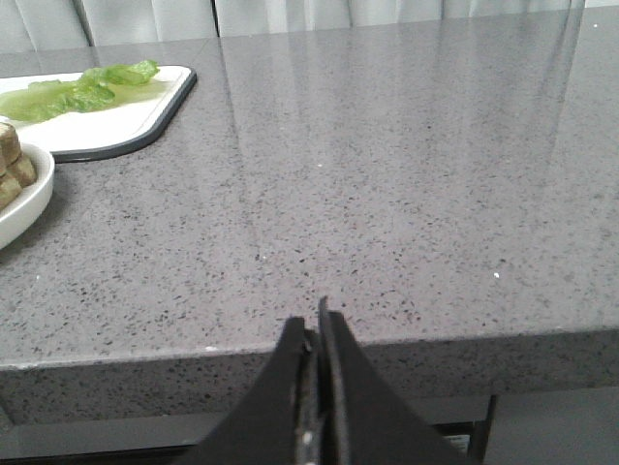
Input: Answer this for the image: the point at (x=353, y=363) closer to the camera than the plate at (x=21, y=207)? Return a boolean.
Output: True
